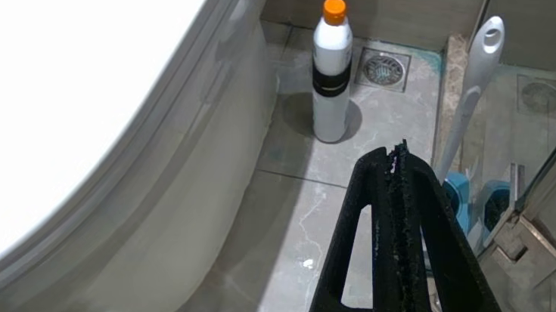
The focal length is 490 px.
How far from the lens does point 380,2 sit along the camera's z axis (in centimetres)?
90.4

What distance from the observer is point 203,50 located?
462 mm

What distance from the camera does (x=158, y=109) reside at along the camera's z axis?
1.391 ft

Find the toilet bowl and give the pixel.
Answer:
(45, 128)

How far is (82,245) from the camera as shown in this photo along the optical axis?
38.3 cm

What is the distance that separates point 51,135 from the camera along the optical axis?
0.40 meters

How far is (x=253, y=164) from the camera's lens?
87.0 centimetres

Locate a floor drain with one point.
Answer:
[383,69]

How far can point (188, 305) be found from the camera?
2.414 feet

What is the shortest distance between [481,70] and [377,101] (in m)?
0.49

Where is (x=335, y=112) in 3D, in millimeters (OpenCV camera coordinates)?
(96, -71, 808)

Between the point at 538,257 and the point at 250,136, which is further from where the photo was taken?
the point at 250,136

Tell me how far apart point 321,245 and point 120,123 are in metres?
0.44

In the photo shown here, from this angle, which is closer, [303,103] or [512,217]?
[512,217]

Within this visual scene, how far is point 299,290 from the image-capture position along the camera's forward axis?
0.73 metres

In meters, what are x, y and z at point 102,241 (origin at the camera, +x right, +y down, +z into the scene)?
(-0.140, 0.070, 0.408)

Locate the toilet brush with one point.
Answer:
[473,87]

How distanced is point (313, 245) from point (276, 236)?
0.202ft

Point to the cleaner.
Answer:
(331, 71)
